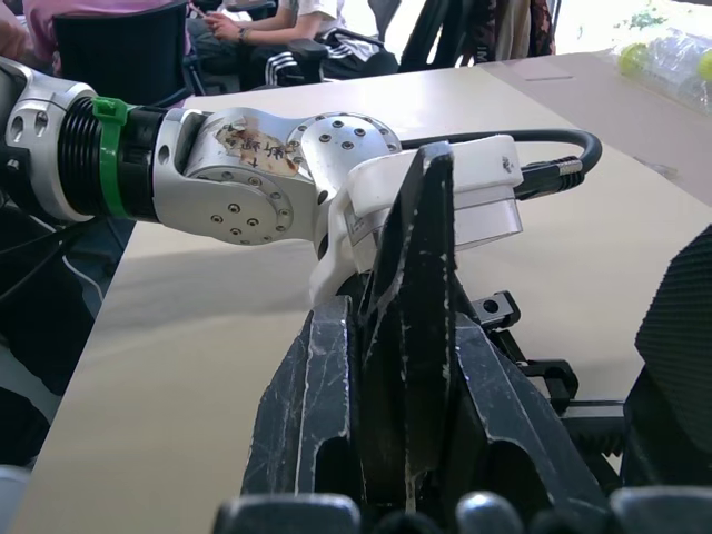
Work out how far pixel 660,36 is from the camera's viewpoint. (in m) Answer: 0.454 m
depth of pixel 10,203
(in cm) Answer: 21.0 cm
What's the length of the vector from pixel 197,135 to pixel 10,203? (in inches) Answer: 4.0 in
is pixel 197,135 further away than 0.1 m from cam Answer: yes
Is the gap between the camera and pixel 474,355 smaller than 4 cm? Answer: no
